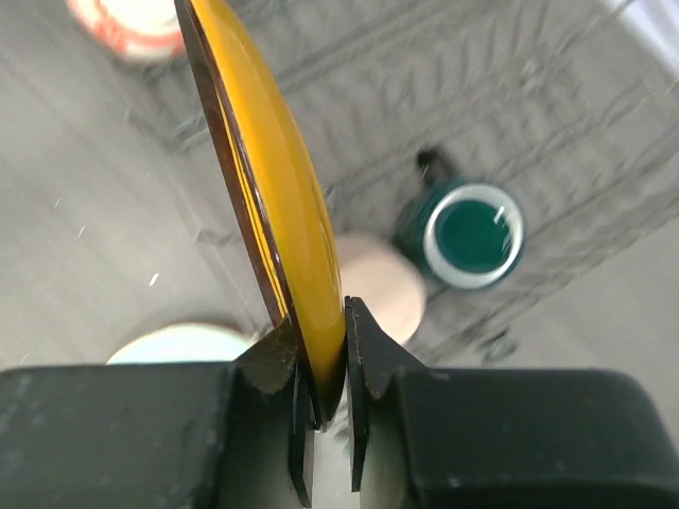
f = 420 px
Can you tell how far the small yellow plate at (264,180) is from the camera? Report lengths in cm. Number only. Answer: 7.7
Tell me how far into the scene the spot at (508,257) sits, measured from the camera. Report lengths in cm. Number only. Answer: 30.0
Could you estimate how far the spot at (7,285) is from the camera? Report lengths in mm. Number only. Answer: 376
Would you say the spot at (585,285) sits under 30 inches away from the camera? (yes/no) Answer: yes
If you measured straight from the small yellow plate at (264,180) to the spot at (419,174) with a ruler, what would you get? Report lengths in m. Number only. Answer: 0.335
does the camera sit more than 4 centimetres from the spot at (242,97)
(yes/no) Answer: yes
